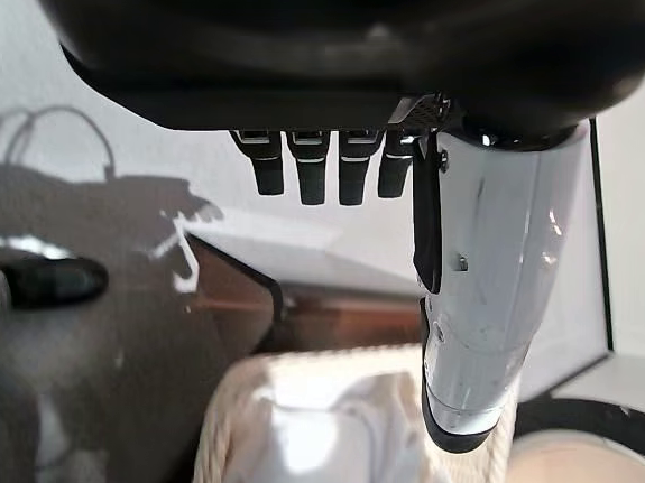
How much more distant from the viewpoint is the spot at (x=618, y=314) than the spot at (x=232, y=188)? 75.4 cm
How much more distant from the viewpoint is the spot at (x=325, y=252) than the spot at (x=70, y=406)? 23.0 cm
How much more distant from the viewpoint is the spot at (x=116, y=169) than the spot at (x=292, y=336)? 25.0 cm
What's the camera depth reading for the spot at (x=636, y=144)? 114.9 cm
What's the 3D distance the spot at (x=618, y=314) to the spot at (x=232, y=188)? 158.3 cm
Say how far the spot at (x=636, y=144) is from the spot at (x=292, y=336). 140.4 cm
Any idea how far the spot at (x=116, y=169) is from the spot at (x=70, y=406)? 34.5 cm
